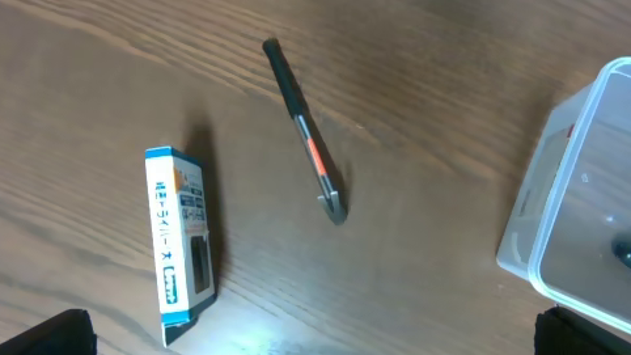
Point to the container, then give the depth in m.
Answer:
(530, 225), 0.315 m

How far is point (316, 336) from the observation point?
0.385 m

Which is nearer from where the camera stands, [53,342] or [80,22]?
[53,342]

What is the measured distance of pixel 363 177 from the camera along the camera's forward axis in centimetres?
39.9

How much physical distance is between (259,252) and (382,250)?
113 millimetres

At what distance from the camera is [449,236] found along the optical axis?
0.391 metres

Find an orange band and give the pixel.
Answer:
(317,159)

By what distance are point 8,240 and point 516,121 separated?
1.621 feet

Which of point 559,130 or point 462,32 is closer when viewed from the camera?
point 559,130

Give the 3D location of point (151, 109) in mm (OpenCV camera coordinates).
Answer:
(-158, -65, 412)

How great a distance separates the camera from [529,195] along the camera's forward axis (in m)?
0.350

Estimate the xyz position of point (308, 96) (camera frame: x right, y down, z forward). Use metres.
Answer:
(-0.007, -0.078, 0.409)

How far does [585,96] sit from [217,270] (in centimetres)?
33.7

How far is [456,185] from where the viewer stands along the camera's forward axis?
396 millimetres

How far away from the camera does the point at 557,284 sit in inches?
15.07

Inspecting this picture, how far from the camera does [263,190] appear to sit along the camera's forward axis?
0.400 m

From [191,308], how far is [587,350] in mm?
297

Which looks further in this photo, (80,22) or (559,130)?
(80,22)

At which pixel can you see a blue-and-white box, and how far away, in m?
(181,244), 0.321 m

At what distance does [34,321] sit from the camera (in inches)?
15.54
